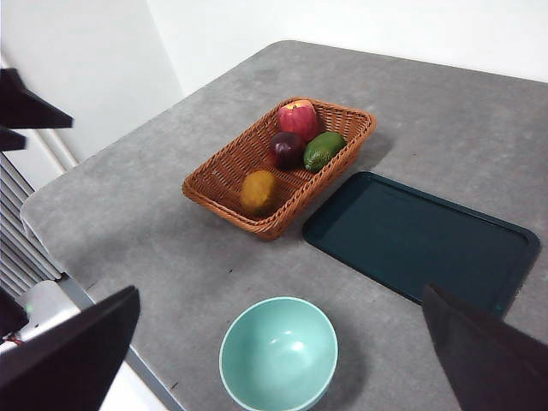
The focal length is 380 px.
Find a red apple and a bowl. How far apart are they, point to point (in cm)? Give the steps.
Red apple: at (297, 117), depth ≈ 64.3 cm
Bowl: at (277, 356), depth ≈ 42.8 cm
Gap in the image plane ≈ 31.5 cm
Depth gap = 64.3 - 42.8 = 21.5 cm
Straight-line distance = √(gap in the image plane² + depth gap²) = √(31.5² + 21.5²) = 38.1 cm
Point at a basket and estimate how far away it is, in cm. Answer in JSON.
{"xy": [223, 184], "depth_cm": 64.1}
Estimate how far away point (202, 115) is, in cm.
86.0
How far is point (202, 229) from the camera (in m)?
0.60
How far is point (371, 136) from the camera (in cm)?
68.6
